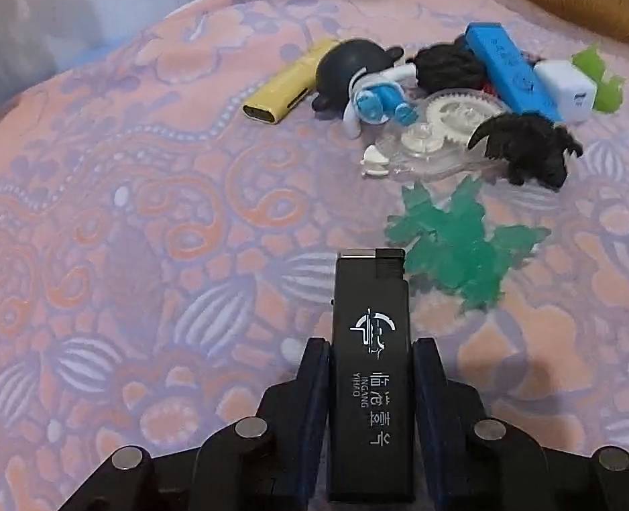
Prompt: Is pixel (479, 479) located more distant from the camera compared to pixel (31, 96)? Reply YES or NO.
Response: NO

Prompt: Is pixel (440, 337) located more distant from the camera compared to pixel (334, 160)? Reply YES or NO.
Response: NO

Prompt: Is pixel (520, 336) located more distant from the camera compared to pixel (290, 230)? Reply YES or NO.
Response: NO

